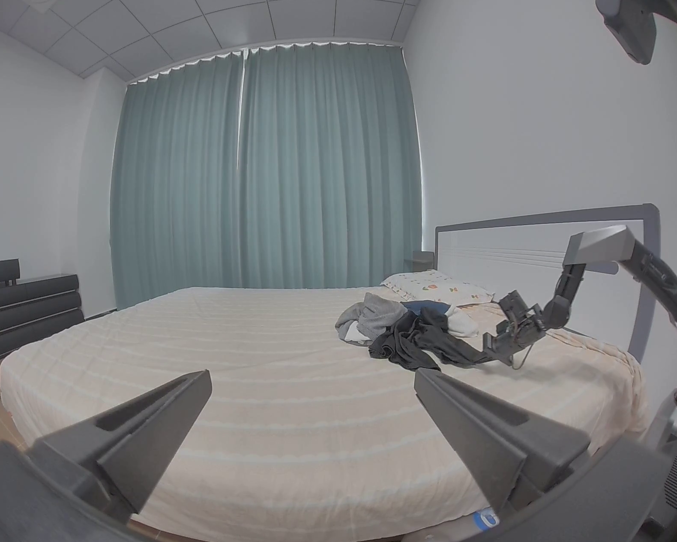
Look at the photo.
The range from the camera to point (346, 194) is 6.2 ft.
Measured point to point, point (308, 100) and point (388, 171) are 3.4 ft apart.
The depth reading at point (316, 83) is 5.7 ft.
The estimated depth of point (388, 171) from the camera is 6.3 ft.
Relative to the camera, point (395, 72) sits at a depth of 5.8 ft.
